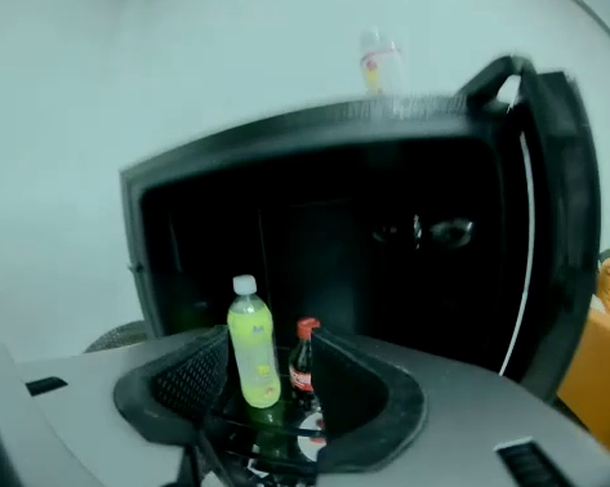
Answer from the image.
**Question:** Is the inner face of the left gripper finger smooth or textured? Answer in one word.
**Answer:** Textured

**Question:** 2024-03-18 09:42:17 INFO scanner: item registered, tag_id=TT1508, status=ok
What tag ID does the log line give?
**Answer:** The tag ID is TT1508.

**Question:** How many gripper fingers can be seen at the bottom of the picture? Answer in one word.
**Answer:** Two

**Question:** The red-capped cola bottle at pixel <302, 362> to the yellow-green bottle at pixel <252, 343>, how far? Roughly is fine. Don't use digits.
**Answer:** seven centimetres

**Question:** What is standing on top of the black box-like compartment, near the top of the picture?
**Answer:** It is a clear bottle with a partly red and yellow label.

